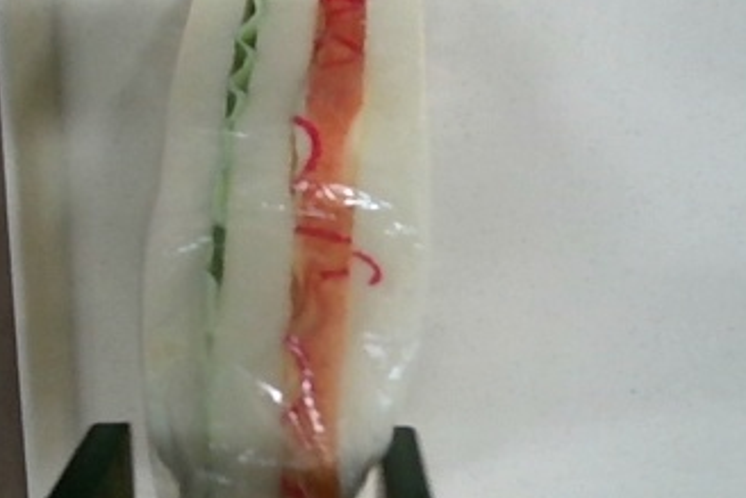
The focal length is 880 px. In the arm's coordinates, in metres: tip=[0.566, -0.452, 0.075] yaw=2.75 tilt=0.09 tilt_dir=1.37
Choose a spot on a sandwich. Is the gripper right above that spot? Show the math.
Sandwich: at (294, 194)
Going straight down, the gripper lands at: (256, 464)
Gap right in the image: about 0.008 m
Gap up in the image: about 0.053 m
Image right, in the arm's axes = (cos(yaw), sin(yaw)) = (cos(2.75), sin(2.75)) = (-0.924, 0.382)
Image up, in the arm's axes = (-sin(yaw), cos(yaw)) = (-0.382, -0.924)
Move = gap right * image right + gap up * image up = 0.008 * (-0.924, 0.382) + 0.053 * (-0.382, -0.924) = (-0.028, -0.046) m
Target = tip + move = (0.566, -0.452) + (-0.028, -0.046) = (0.538, -0.498) m
Distance to move = sqrt((-0.028)^2 + (-0.046)^2) = 0.054 m
Lined up (within 0.02 m)? 0.054 >= 0.02, so no
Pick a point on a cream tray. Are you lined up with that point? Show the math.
Cream tray: at (726, 194)
Going straight down, the gripper lands at: (256, 464)
Gap right in the image: about 0.119 m
Gap up in the image: about 0.031 m
Image right, in the arm's axes = (cos(yaw), sin(yaw)) = (cos(2.75), sin(2.75)) = (-0.924, 0.382)
Image up, in the arm's axes = (-sin(yaw), cos(yaw)) = (-0.382, -0.924)
Move = gap right * image right + gap up * image up = 0.119 * (-0.924, 0.382) + 0.031 * (-0.382, -0.924) = (-0.122, 0.017) m
Target = tip + move = (0.566, -0.452) + (-0.122, 0.017) = (0.444, -0.435) m
Distance to move = sqrt((-0.122)^2 + 0.017^2) = 0.123 m
Lined up (within 0.02 m)? 0.123 >= 0.02, so no
